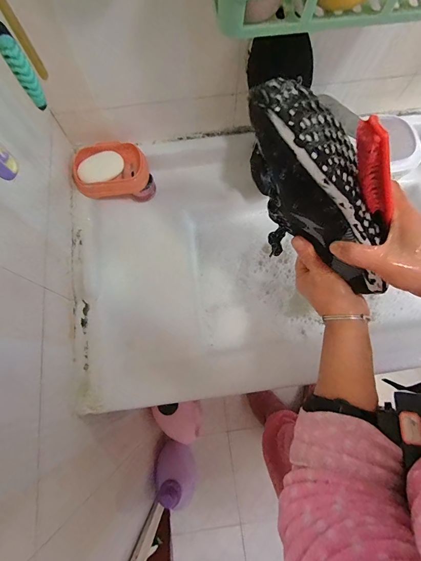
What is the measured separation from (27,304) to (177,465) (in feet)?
2.994

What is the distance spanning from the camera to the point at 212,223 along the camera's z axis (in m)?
0.609

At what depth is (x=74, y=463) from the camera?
45.1 cm

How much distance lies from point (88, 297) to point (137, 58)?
371 mm

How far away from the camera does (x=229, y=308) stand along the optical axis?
579mm

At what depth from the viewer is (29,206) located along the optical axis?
0.404 meters

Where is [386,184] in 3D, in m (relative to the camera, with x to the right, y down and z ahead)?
(0.157, -0.086, 0.271)

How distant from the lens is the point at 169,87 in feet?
1.607

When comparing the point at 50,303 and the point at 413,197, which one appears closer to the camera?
the point at 50,303

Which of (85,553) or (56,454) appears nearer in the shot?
(56,454)

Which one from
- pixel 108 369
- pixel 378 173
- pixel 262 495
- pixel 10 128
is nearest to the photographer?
pixel 378 173

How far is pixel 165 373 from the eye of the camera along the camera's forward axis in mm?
514

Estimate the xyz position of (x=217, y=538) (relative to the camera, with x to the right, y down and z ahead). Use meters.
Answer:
(0.024, 0.883, 1.047)

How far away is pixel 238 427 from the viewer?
3.801ft

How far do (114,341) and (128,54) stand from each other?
0.433 metres

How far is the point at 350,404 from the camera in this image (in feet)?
1.032

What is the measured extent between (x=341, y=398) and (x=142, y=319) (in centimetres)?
34.7

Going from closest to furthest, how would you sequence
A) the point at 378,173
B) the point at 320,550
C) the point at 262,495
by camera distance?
the point at 320,550 → the point at 378,173 → the point at 262,495

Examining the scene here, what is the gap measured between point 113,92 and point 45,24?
118mm

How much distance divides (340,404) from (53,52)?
0.554 m

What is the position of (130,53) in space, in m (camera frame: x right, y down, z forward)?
(-0.112, -0.320, 0.431)

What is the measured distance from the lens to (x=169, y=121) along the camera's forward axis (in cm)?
55.4
